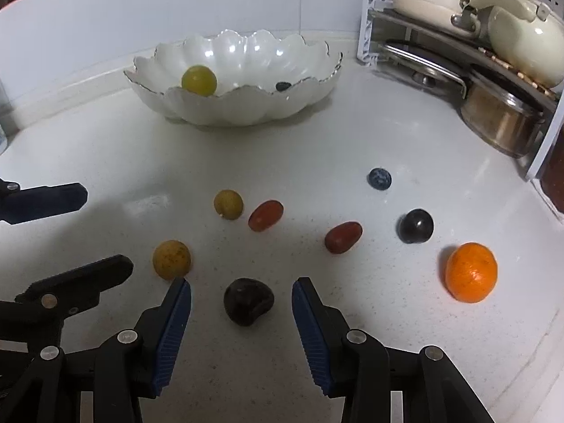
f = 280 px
nearer the camera? the small yellow fruit near <198, 79> or the dark wrinkled fruit near <248, 298>
dark wrinkled fruit
From the dark wrinkled fruit near <248, 298>, how far is the blueberry near <379, 178> (millimetres)?
163
Hey, how wide's the dark wrinkled fruit near <248, 298> (millimetres)?
28
From the camera, how far is the blueberry near <379, 178> (millimetres)?
225
